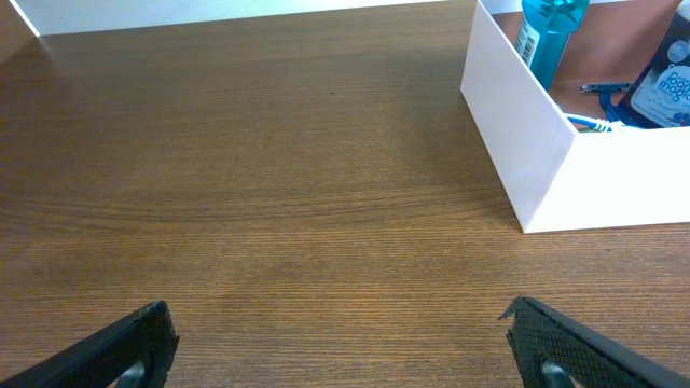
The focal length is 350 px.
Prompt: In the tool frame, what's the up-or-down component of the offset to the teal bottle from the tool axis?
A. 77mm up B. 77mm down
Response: A. 77mm up

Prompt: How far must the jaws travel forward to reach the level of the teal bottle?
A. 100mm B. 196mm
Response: B. 196mm

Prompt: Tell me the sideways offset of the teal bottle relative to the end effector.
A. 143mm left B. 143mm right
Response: B. 143mm right

